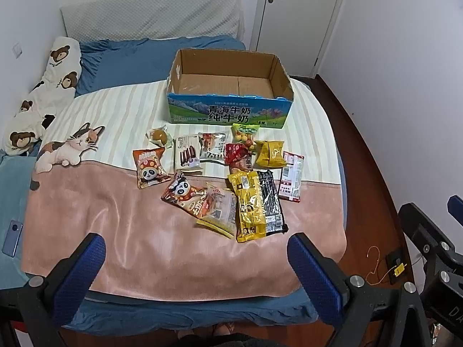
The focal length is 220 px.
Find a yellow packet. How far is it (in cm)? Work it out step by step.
Pixel: (271, 156)
Opposite edges: (270, 140), (270, 167)
Apparent span = 167 - 140 = 27 px
Real span: about 6.9 cm
Depth = focal length * real span / apparent span = 220 * 6.9 / 27 = 56.2 cm
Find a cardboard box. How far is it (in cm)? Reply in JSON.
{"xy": [213, 86], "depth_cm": 72.0}
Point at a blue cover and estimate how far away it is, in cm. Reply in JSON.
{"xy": [109, 63], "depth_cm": 143.2}
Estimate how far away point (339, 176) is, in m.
0.54
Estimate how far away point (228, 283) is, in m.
0.46
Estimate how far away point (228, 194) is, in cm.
49.9
